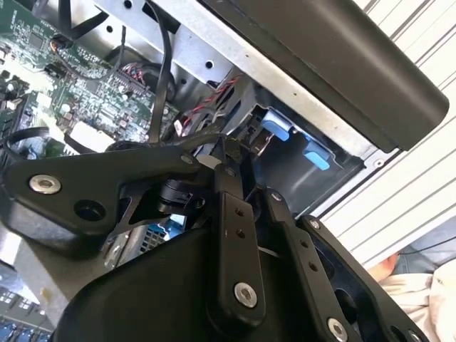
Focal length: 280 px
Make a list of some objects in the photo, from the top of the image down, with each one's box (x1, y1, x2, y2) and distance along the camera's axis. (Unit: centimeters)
1. green circuit board: [0, 0, 177, 141]; 29.0 cm
2. blue plastic latch: [261, 110, 293, 141]; 14.8 cm
3. blue plastic latch: [303, 137, 331, 170]; 15.5 cm

